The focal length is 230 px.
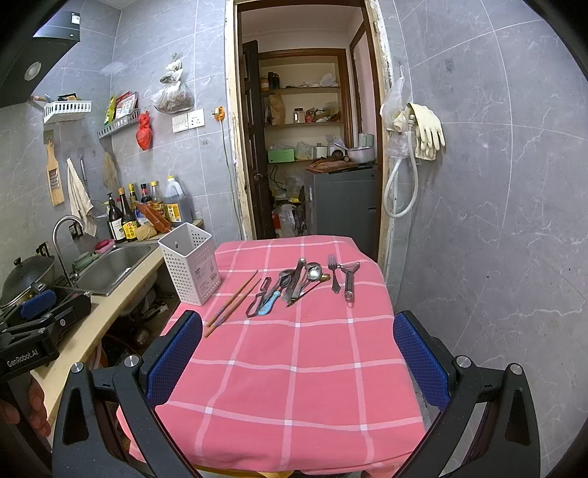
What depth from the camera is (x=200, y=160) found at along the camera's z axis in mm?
951

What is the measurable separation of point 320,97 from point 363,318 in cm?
227.2

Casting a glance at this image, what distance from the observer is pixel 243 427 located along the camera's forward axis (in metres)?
0.211

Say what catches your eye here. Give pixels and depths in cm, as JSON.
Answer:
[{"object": "white perforated utensil holder", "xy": [190, 263], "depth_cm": 44.6}, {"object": "pink checked table", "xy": [294, 367], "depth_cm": 32.4}, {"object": "metal peeler", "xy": [348, 279], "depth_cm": 50.5}, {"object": "steel sink", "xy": [114, 264], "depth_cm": 83.4}]

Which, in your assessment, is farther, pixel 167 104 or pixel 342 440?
pixel 167 104

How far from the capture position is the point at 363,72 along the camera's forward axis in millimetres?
1384

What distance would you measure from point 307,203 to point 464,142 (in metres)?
1.290

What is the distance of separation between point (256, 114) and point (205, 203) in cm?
101.2

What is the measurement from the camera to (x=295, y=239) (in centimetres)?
73.1

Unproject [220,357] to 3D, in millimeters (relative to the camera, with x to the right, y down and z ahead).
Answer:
(-128, 187, 341)

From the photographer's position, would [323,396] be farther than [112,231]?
No

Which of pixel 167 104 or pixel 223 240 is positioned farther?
pixel 223 240

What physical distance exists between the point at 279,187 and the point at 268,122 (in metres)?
0.681

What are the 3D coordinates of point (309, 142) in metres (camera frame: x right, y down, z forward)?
(0.150, -1.087, 2.144)

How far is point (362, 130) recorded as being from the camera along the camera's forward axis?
1.790 metres

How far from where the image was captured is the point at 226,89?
80.8cm

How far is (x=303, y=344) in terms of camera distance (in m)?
0.371

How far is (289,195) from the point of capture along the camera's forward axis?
2260 mm
